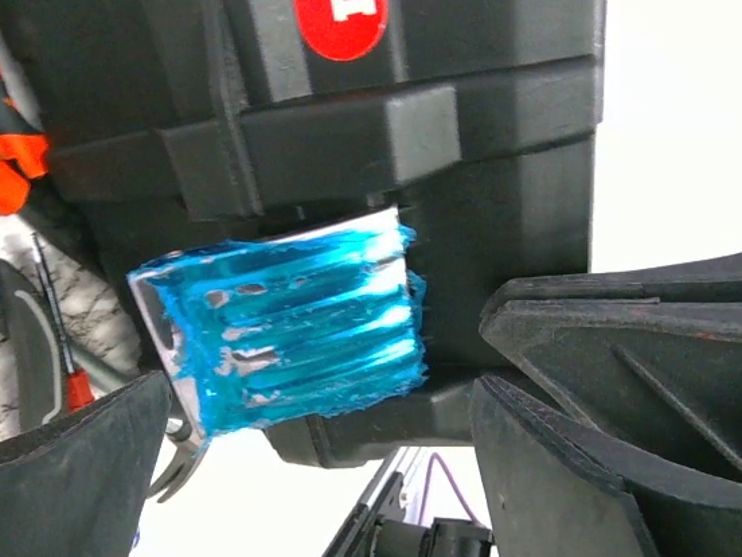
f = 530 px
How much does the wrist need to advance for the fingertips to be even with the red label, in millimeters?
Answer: Approx. 79 millimeters.
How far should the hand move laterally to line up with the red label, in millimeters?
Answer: Right by 6 millimeters.
